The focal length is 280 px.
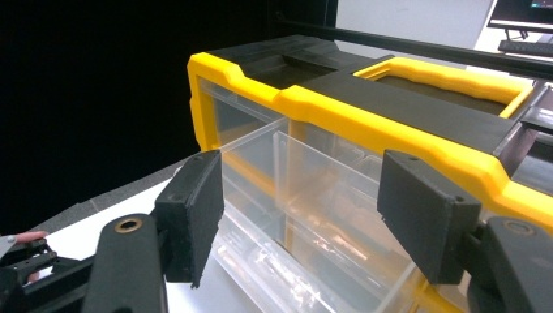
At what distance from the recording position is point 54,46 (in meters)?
0.895

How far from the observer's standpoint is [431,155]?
0.133 m

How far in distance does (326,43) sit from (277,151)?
6.76 inches

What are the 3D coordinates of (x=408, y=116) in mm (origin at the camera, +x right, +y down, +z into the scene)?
(74, -22, 158)

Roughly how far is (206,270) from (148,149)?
1001 millimetres

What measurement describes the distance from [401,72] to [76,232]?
55.3cm

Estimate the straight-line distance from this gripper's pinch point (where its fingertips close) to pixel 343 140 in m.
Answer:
0.081

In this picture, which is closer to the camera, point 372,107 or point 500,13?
point 372,107

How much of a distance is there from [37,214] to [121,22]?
2.738 ft

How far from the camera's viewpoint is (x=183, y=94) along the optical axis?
1253 mm

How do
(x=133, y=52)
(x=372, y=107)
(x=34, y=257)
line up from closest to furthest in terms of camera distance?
1. (x=372, y=107)
2. (x=34, y=257)
3. (x=133, y=52)

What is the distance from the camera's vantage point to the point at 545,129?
0.147 metres

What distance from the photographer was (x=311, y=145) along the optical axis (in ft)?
0.668

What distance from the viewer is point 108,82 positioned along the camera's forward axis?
1.044 meters

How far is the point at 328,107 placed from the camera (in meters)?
0.172

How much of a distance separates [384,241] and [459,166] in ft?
0.256

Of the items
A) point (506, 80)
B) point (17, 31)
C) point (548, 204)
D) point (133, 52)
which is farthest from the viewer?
point (133, 52)

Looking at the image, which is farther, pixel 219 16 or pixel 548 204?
pixel 219 16

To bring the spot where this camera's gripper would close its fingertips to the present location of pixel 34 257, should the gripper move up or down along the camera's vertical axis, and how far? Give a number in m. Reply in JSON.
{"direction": "down", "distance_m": 0.111}

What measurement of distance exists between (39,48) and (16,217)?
66.6cm

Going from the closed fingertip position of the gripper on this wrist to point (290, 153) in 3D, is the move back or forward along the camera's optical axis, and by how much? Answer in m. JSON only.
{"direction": "forward", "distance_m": 0.083}

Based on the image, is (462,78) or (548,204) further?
(462,78)

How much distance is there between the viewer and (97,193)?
4.085 ft

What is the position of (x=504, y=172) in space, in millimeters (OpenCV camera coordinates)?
(98, 7, 121)

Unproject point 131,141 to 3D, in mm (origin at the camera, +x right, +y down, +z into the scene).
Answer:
(-624, -62, 1217)

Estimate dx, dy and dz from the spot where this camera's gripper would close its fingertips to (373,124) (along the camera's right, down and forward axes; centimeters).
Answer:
(4.4, -2.3, 4.0)

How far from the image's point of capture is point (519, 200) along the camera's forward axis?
0.114m
